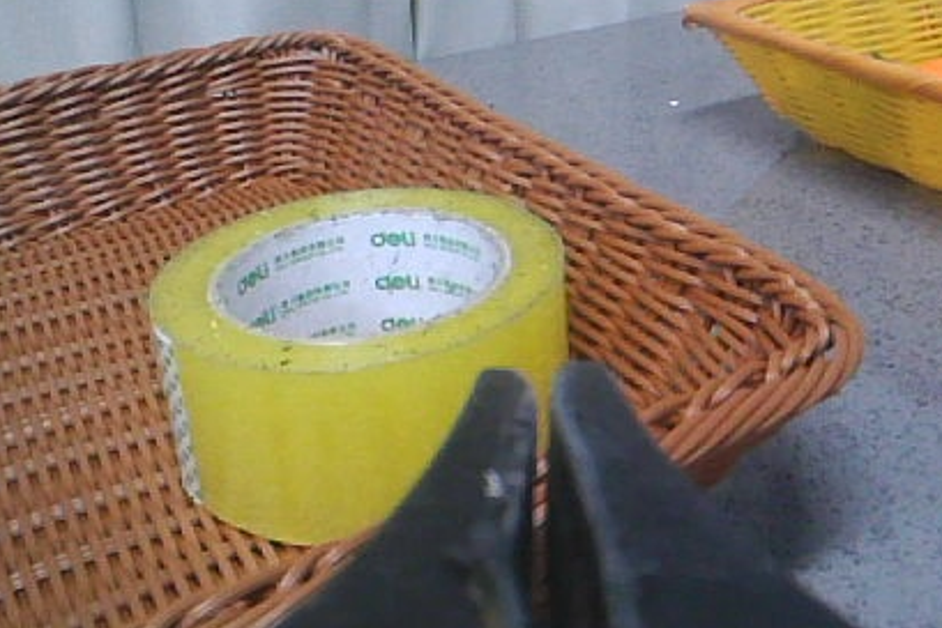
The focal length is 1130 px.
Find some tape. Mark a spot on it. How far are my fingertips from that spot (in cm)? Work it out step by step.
Where the fingertips would meet: pixel (529, 501), depth ≈ 11.6 cm
Tape: pixel (314, 431), depth ≈ 26.0 cm
Forward = object depth - fingertip depth = 26.0 - 11.6 = 14.4 cm
Right of the fingertips ≈ -5.0 cm
Down from the fingertips ≈ 2.5 cm
Distance = √(forward² + right² + down²) = √(14.4² + (-5.0)² + 2.5²) = 15.4 cm
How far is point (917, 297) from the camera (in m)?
0.404
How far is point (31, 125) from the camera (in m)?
0.452
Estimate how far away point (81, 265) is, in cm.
42.5
